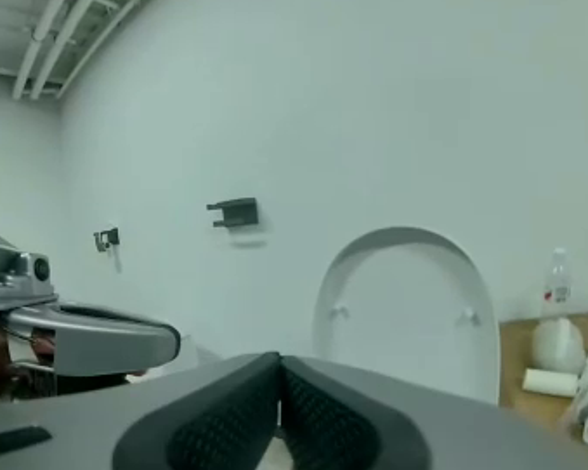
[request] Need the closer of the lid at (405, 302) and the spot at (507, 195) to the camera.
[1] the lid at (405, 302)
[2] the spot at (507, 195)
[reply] [1]
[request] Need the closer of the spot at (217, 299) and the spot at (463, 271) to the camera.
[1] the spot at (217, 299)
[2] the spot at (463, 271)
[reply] [2]
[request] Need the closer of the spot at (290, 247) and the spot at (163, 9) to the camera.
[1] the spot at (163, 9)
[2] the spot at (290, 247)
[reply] [2]
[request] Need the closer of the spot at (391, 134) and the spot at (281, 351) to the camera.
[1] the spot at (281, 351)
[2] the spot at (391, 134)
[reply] [2]
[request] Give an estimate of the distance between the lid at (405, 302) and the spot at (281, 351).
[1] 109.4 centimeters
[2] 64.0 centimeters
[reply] [2]
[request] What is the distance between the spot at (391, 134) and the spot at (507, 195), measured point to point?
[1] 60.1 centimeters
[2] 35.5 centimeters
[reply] [2]
